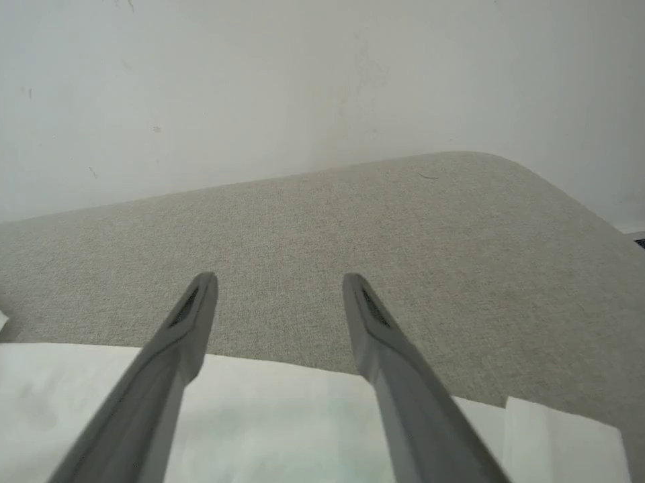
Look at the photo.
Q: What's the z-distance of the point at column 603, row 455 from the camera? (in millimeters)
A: 146 millimetres
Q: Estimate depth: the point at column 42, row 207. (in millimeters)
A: 494 millimetres
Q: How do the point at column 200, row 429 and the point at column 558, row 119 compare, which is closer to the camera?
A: the point at column 200, row 429
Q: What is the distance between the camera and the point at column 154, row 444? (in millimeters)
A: 59 millimetres
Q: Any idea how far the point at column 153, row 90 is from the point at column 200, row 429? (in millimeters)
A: 428 millimetres
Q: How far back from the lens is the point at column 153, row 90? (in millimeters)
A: 414 millimetres
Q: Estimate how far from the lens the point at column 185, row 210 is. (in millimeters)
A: 331 millimetres
